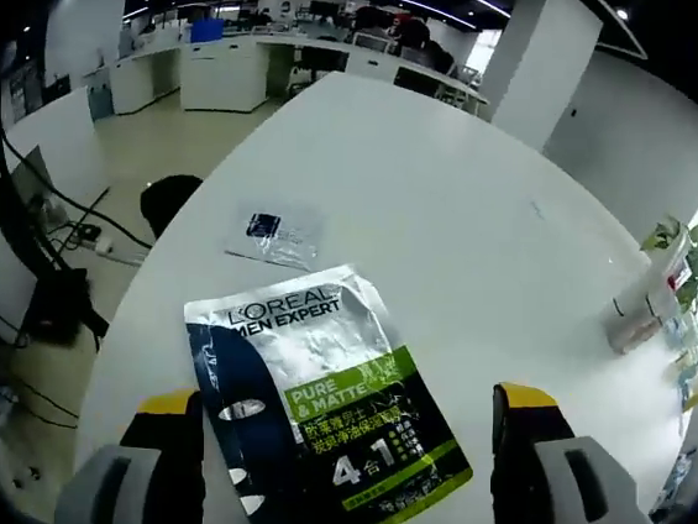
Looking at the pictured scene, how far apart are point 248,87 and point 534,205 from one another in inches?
92.46

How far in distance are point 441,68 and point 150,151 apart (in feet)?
10.199

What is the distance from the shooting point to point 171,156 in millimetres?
1408

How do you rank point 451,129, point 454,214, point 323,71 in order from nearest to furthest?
point 454,214 < point 451,129 < point 323,71

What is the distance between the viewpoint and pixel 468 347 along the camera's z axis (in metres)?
0.161

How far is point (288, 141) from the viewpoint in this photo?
0.284 m

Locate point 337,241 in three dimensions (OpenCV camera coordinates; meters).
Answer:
(-0.008, -0.015, 0.196)

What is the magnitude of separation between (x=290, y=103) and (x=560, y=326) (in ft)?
1.638

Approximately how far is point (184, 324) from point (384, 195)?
206 mm

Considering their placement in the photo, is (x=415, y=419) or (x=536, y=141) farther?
(x=536, y=141)

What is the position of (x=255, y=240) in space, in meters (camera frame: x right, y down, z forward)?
(-0.067, -0.016, 0.179)

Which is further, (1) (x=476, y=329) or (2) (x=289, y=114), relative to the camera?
(2) (x=289, y=114)

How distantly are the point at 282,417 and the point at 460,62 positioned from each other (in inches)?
139.52

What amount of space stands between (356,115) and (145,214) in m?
0.911

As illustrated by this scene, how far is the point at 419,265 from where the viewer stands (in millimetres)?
200

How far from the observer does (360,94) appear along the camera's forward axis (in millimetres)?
506

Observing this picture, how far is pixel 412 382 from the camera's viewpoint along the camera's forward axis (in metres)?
0.136

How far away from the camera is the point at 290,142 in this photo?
0.283m

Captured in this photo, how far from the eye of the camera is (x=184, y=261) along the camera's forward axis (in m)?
0.154

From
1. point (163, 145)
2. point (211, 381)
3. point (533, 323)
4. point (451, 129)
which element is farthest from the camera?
point (163, 145)

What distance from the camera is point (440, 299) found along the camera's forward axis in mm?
183

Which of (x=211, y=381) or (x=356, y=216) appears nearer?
(x=211, y=381)

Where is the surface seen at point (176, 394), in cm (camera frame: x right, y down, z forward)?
(-6.9, 5.3, 7.8)
